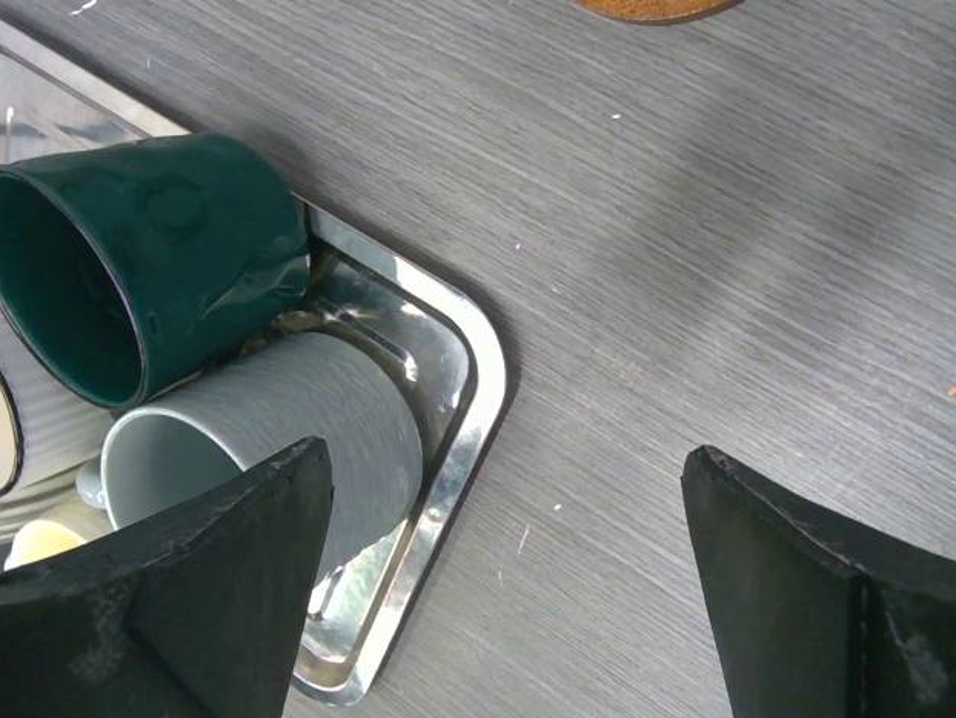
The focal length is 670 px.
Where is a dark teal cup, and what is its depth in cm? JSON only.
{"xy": [140, 242], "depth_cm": 21.2}
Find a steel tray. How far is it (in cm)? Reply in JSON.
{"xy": [22, 106], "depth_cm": 33.4}
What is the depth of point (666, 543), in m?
0.26
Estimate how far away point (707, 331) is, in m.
0.23
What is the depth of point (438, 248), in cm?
26.4
